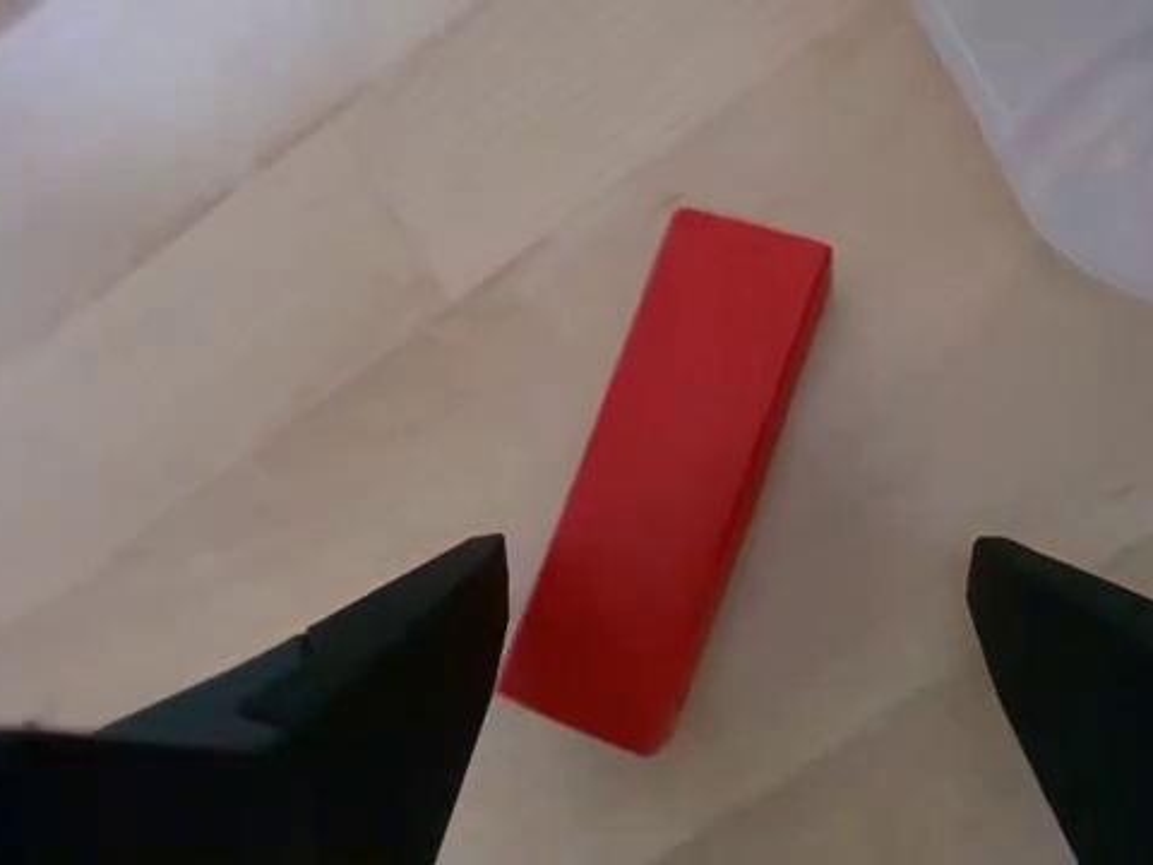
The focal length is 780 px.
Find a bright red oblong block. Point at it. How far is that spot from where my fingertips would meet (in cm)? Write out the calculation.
Where the fingertips would meet: at (747, 557), depth ≈ 10.9 cm
Bright red oblong block: at (673, 476), depth ≈ 11.2 cm
Forward = object depth - fingertip depth = 11.2 - 10.9 = 0.3 cm
Right of the fingertips ≈ -1.0 cm
Down from the fingertips ≈ -1.1 cm
Straight-line distance = sqrt(forward^2 + right^2 + down^2) = sqrt(0.3^2 + (-1.0)^2 + (-1.1)^2) = 1.5 cm
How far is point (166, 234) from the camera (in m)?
0.157
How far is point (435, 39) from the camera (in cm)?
15.0
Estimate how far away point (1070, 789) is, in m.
0.082
